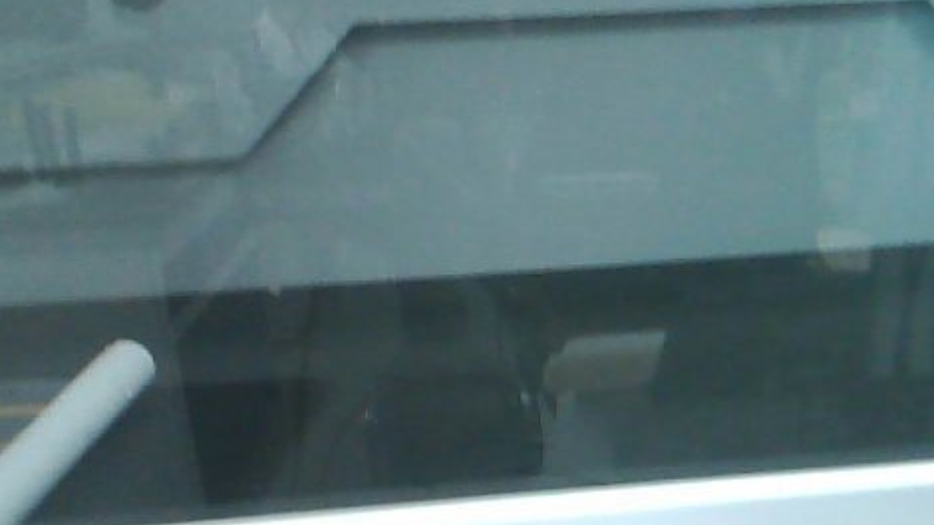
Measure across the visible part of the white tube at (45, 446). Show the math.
True span: about 3.3 cm
Edge pixels: (26, 427), (68, 469)
Span in pixels = sqrt((68 - 26)^2 + (469 - 427)^2) = 59 px
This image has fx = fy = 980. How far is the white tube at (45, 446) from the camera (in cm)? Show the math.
Depth = focal length * true span / span in pixels = 980 * 3.3 / 59 = 54.8 cm
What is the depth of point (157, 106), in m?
0.858
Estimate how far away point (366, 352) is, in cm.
77.9
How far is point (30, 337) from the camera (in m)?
0.842
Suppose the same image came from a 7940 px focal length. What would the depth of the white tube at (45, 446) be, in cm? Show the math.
Depth = focal length * true span / span in pixels = 7940 * 3.3 / 59 = 444.1 cm
